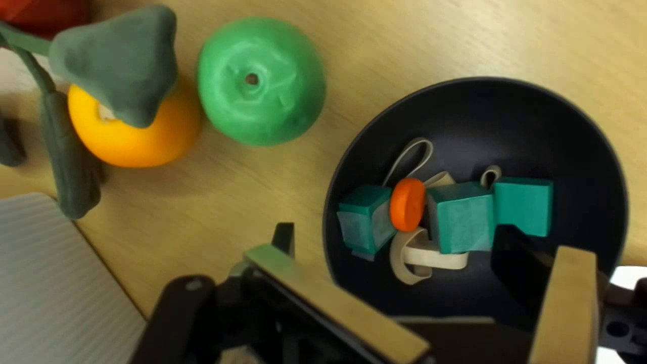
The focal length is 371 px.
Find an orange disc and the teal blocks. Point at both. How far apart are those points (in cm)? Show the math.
Orange disc: at (407, 205), depth ≈ 24.5 cm
Teal blocks: at (524, 205), depth ≈ 24.3 cm
Offset across the image ≈ 7.6 cm
Depth offset = 24.5 - 24.3 = 0.2 cm
Straight-line distance = √(offset across the image² + depth offset²) = √(7.6² + 0.2²) = 7.6 cm
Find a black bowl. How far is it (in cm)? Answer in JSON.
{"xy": [501, 116], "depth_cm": 24.1}
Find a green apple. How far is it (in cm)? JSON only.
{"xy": [262, 81], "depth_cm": 19.7}
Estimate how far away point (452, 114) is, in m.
0.245
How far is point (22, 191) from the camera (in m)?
0.292
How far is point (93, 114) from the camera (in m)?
0.222
